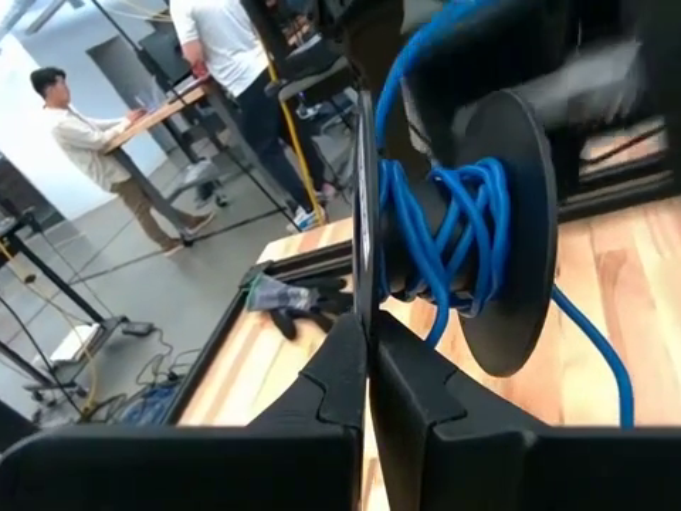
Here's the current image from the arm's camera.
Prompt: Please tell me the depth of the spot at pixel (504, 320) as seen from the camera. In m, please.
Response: 0.12

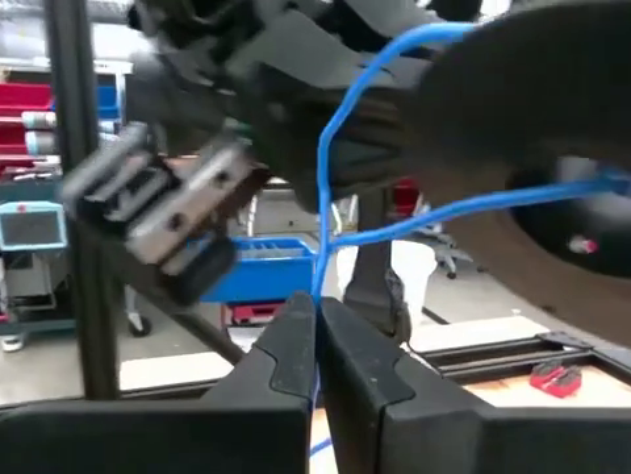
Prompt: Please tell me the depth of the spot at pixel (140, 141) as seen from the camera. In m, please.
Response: 0.12

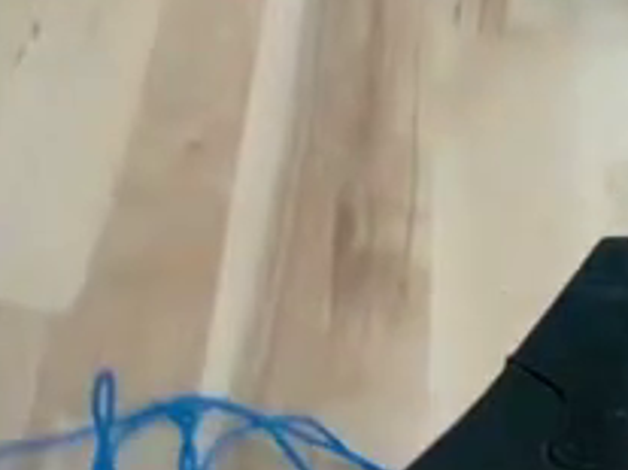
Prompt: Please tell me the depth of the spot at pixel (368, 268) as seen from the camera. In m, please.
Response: 0.42

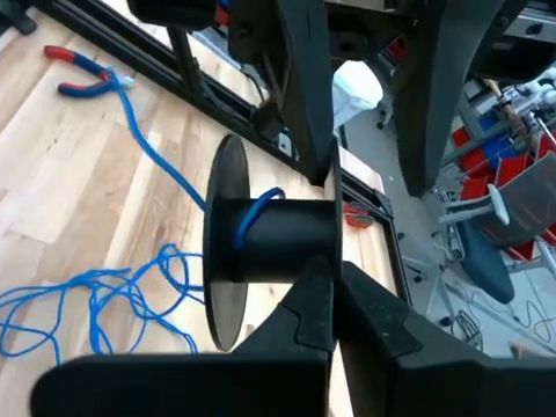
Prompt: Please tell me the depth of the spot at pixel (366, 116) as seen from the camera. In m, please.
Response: 3.43

